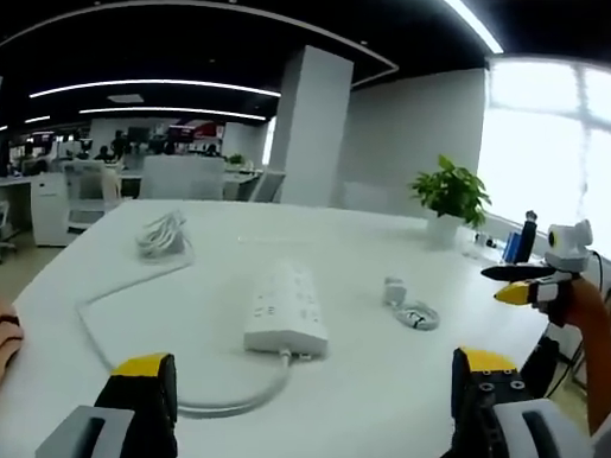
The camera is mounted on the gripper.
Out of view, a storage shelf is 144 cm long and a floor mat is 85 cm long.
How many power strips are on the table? There is one power strip on the table.
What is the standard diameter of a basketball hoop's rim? 18 inches (about 46 cm)
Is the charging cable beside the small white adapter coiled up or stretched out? It is coiled up.
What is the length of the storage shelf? 144 cm
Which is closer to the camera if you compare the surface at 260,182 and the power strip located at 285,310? The power strip located at 285,310.
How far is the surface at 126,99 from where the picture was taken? Roughly 4.10 metres.
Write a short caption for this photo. Robot grippers at an office table
